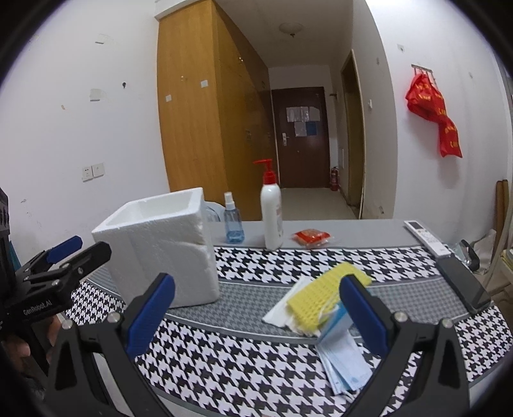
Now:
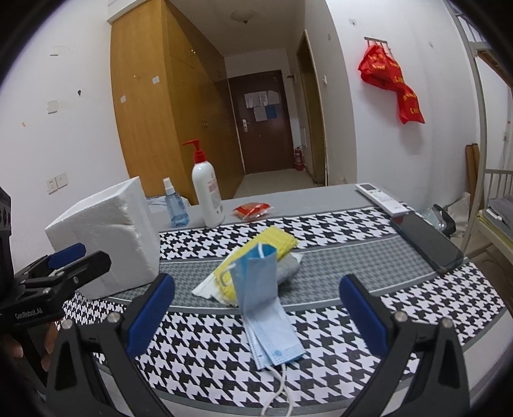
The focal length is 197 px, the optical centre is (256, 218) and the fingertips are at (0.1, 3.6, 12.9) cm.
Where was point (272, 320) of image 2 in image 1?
[346, 351]
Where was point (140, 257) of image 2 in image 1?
[207, 277]
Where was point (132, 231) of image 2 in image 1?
[205, 252]
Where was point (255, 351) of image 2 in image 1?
[332, 378]
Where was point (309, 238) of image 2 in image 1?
[369, 273]
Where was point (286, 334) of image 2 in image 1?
[359, 363]
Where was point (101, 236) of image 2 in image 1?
[165, 251]
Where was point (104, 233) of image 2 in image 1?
[170, 249]
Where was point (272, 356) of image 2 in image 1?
[350, 383]
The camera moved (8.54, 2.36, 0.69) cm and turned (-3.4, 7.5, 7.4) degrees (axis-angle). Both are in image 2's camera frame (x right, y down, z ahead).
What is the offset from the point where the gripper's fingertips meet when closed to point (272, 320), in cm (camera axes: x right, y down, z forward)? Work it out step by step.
Same point in image 1: (346, 351)
Lens distortion: too large to triangulate
Depth by eye ≈ 19.8 cm
Right of the camera ≈ 1.7 cm
Down from the camera ≈ 11.4 cm
Offset = (right, down, depth) − fingertips = (1.7, 11.4, 19.8) − (0.1, 3.6, 12.9) = (1.6, 7.8, 6.9) cm
If I closed now, would that point be between the fingertips? no
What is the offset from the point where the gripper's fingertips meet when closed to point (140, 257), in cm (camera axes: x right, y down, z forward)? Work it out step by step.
Same point in image 1: (207, 277)
Lens distortion: too large to triangulate
Depth by eye ≈ 27.2 cm
Right of the camera ≈ -18.6 cm
Down from the camera ≈ 6.2 cm
Offset = (right, down, depth) − fingertips = (-18.6, 6.2, 27.2) − (0.1, 3.6, 12.9) = (-18.7, 2.6, 14.3) cm
If I closed now, would that point be between the fingertips? no
